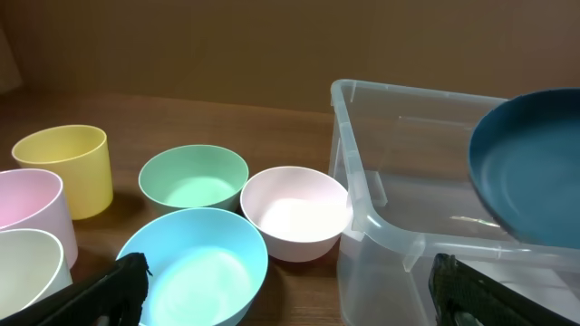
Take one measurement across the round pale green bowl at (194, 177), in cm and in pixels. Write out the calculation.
Actual span ≈ 12.5 cm
Edges: (139, 181), (247, 176)
Span in the image = √((247 − 139)² + (181 − 176)²) = 108 px
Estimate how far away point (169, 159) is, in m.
0.390
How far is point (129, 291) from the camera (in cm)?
8.5
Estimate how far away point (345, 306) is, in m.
0.237
